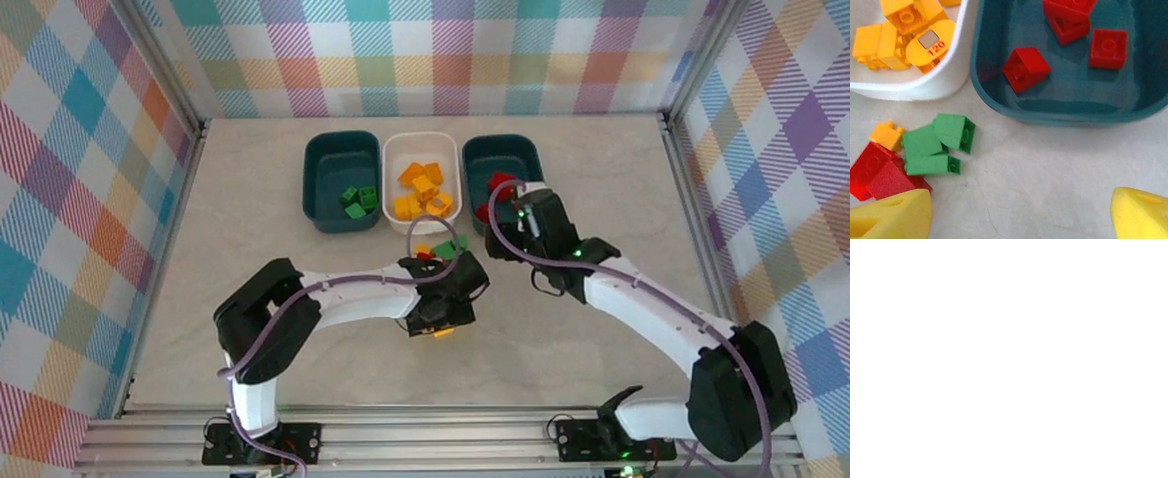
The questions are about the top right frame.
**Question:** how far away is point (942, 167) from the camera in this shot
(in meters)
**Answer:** 0.218 meters

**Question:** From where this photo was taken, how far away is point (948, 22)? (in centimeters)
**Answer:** 26.0 centimeters

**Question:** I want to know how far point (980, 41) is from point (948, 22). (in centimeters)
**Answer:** 7.4 centimeters

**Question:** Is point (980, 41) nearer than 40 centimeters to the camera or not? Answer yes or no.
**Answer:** yes

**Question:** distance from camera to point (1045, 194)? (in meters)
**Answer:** 0.225 meters

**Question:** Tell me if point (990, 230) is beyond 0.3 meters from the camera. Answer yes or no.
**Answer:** no

